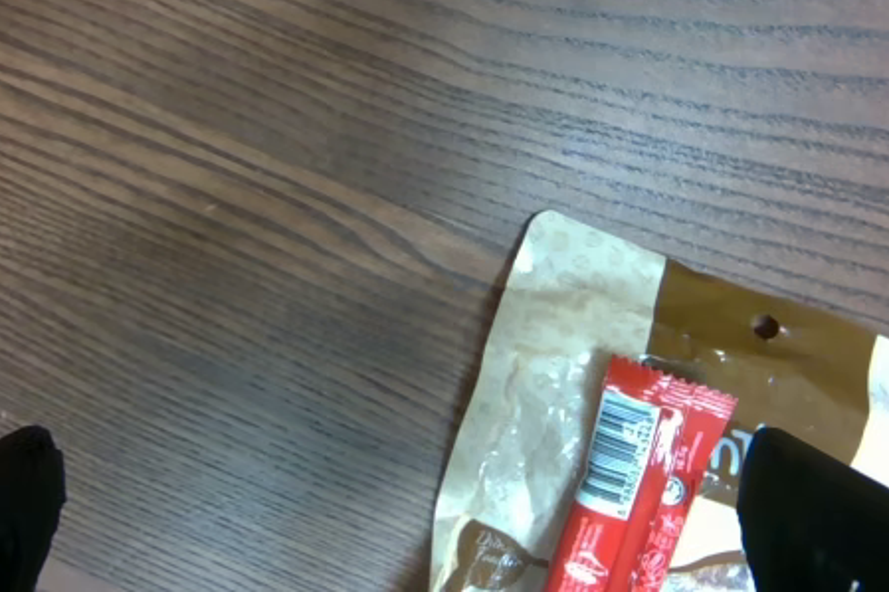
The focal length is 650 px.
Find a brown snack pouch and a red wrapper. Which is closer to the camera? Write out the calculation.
Brown snack pouch: at (598, 301), depth ≈ 19.3 cm
Red wrapper: at (660, 414), depth ≈ 17.2 cm
Comparison: 17.2 < 19.3
Closer: red wrapper
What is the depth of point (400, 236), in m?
0.203
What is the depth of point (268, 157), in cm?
20.2
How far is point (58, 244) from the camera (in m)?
0.209
